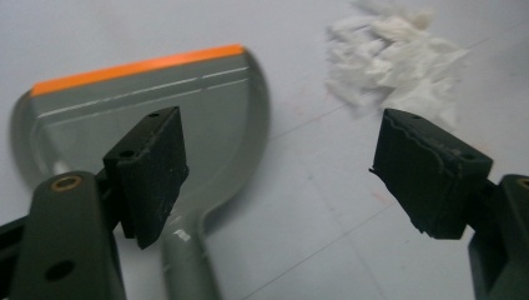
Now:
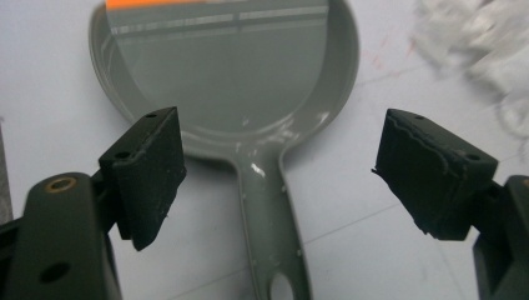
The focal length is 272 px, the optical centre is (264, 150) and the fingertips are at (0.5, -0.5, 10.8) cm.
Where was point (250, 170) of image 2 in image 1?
[175, 238]
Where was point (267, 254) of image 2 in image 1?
out of view
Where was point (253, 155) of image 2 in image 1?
[176, 223]
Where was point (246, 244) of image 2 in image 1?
out of view
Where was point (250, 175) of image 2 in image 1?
[174, 243]
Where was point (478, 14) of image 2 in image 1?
[374, 60]
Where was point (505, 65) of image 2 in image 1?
[407, 100]
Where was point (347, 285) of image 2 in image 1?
out of view
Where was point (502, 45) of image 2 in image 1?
[400, 84]
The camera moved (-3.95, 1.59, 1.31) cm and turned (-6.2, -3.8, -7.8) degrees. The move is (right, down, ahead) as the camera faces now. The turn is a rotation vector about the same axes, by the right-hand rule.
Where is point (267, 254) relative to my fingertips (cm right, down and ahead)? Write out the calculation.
Same point in image 1: out of view, so can't triangulate
Depth ≈ 17.0 cm
Right of the camera = (x - centre x) · depth / focal length = (267 - 264) · 17.0 / 272 = 0.2 cm
Down from the camera = (y - centre y) · depth / focal length = (254 - 150) · 17.0 / 272 = 6.5 cm
From the fingertips = (right, down, depth) - fingertips = (0.2, 6.5, 17.0) - (0.5, -0.5, 10.8) = (-0.3, 7.0, 6.2) cm
Would the fingertips close on that exact spot? no
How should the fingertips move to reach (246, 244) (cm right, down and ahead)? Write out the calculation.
Same point in image 1: out of view, so can't triangulate
Depth ≈ 17.0 cm
Right of the camera = (x - centre x) · depth / focal length = (246 - 264) · 17.0 / 272 = -1.1 cm
Down from the camera = (y - centre y) · depth / focal length = (244 - 150) · 17.0 / 272 = 5.9 cm
From the fingertips = (right, down, depth) - fingertips = (-1.1, 5.9, 17.0) - (0.5, -0.5, 10.8) = (-1.6, 6.4, 6.2) cm
Would the fingertips close on that exact spot? no
